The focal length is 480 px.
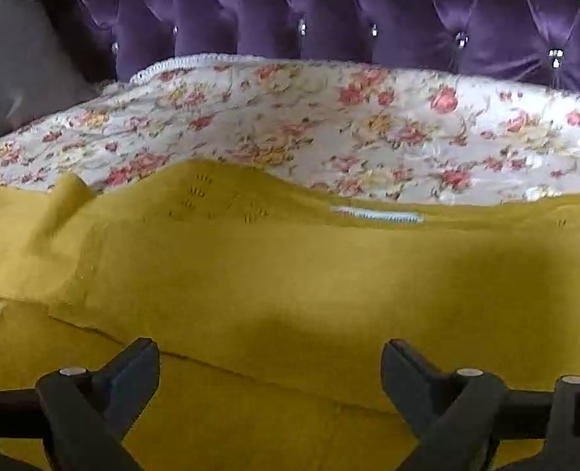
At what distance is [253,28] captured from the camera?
54.1 cm

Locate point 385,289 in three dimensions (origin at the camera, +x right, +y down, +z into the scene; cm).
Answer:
(4.9, 2.8, 24.4)

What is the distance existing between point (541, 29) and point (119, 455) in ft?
1.423

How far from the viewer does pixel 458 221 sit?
27.7 cm

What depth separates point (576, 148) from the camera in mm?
316

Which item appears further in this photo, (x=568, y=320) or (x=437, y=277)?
(x=437, y=277)

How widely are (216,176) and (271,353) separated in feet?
0.515

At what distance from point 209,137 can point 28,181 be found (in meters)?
0.186

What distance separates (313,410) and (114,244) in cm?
17.1

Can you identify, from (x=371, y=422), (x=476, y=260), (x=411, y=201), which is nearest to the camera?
(x=371, y=422)

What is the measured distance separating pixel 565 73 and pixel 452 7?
12.1cm

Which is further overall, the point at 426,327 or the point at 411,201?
the point at 411,201

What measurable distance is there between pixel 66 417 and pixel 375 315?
17.9cm

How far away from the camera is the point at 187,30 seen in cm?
58.0

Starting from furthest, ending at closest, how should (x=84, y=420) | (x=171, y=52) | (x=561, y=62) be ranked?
(x=171, y=52), (x=561, y=62), (x=84, y=420)

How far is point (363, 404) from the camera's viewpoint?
7.79 inches

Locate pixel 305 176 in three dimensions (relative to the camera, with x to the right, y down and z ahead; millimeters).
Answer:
(11, -41, 338)

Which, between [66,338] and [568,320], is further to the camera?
[66,338]

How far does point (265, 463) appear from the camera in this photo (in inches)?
7.20

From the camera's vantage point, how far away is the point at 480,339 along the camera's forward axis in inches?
8.32

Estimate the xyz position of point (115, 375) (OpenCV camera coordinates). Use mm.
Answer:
(-41, 33, 104)

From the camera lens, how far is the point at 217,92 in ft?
1.596

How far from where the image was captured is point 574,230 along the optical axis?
24.6 cm
